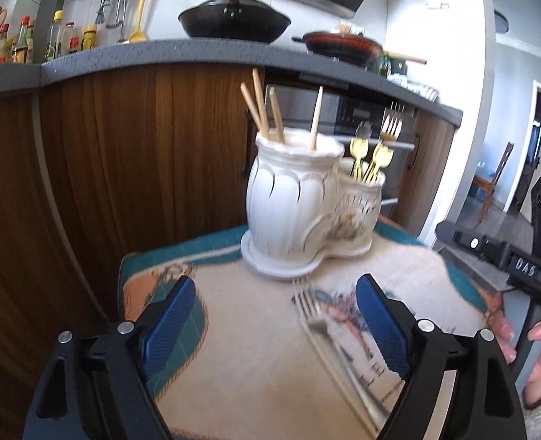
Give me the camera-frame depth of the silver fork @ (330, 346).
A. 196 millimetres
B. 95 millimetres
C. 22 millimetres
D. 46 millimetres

A

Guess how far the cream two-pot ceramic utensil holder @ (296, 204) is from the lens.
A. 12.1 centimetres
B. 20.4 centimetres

B

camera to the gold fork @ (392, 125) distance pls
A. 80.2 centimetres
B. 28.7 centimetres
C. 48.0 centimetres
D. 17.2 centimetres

B

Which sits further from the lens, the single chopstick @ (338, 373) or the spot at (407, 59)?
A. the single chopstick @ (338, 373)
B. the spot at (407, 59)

B

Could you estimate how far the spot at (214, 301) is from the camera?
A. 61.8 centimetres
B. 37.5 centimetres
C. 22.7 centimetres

C

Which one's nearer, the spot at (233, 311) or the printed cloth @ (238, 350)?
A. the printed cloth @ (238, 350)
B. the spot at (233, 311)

A

